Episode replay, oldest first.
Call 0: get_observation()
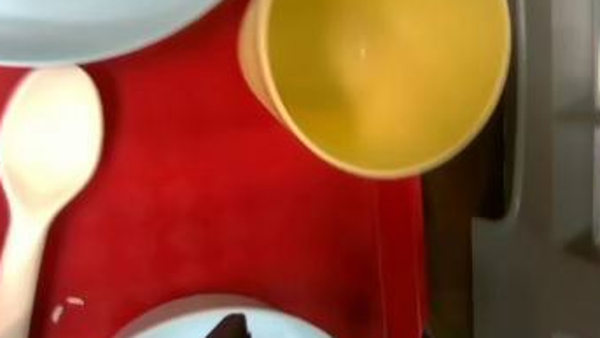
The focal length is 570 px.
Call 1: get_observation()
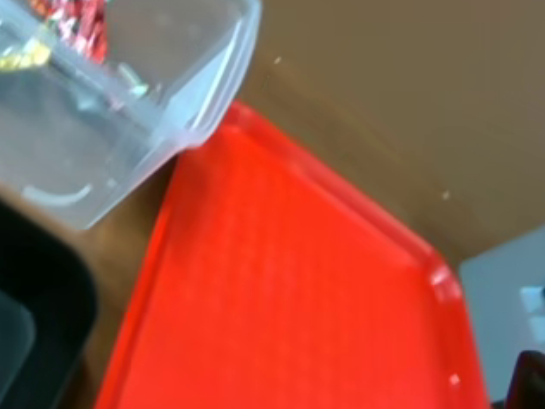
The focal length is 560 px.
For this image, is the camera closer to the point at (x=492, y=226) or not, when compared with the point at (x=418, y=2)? No.
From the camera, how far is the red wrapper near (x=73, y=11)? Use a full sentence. The camera is separated from the red wrapper near (x=73, y=11) by 13.9 inches.
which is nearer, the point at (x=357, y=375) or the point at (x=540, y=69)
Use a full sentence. Of the point at (x=357, y=375) and the point at (x=540, y=69), the lower depth value goes to the point at (x=357, y=375).
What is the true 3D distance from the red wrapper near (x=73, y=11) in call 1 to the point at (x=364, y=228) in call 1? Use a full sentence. Between the red wrapper near (x=73, y=11) in call 1 and the point at (x=364, y=228) in call 1, the distance is 11.4 inches.
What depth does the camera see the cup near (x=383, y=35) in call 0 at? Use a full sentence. The estimated depth of the cup near (x=383, y=35) in call 0 from the camera is 8.5 inches.
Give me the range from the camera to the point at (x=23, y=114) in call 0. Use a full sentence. Looking through the camera, the point at (x=23, y=114) in call 0 is about 7.8 inches away.
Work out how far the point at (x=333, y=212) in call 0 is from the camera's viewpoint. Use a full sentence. Measured from the camera, the point at (x=333, y=212) in call 0 is 9.7 inches away.
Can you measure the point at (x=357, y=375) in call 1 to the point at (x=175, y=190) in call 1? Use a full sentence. In the real scene, the point at (x=357, y=375) in call 1 and the point at (x=175, y=190) in call 1 are separated by 6.7 inches, point to point.
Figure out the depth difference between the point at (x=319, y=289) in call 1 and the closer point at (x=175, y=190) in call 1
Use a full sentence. Subtracting the depth of the point at (x=175, y=190) in call 1 from that of the point at (x=319, y=289) in call 1 gives 2.5 inches.
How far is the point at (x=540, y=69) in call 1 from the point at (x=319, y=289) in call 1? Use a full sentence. Taking depth into account, the point at (x=540, y=69) in call 1 and the point at (x=319, y=289) in call 1 are 14.0 inches apart.
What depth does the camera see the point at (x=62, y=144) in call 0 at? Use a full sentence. The point at (x=62, y=144) in call 0 has a depth from the camera of 8.0 inches.
